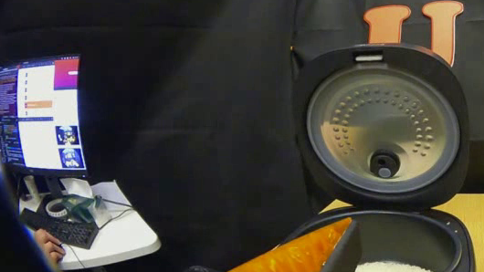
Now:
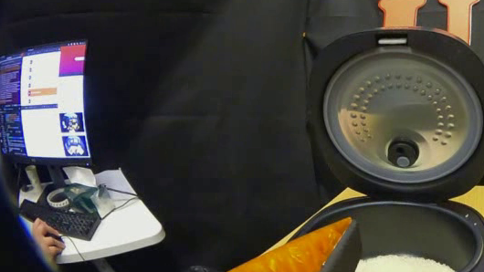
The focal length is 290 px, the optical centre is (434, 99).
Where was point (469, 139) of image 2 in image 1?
[447, 150]
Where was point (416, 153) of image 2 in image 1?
[397, 164]
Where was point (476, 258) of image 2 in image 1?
[454, 263]
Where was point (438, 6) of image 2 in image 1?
[422, 18]
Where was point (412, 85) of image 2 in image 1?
[390, 99]
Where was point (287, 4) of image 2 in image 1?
[274, 17]
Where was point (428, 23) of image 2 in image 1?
[412, 35]
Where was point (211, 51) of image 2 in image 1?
[201, 65]
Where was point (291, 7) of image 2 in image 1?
[279, 20]
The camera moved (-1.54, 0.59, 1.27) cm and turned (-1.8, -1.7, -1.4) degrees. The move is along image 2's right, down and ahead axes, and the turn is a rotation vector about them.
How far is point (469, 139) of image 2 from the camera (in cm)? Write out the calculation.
Same point in image 1: (447, 150)
Lens distortion: too large to triangulate
Depth by eye ≈ 32.0 cm
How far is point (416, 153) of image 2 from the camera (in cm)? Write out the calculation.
Same point in image 1: (397, 164)
Lens distortion: too large to triangulate
Depth by eye ≈ 33.7 cm
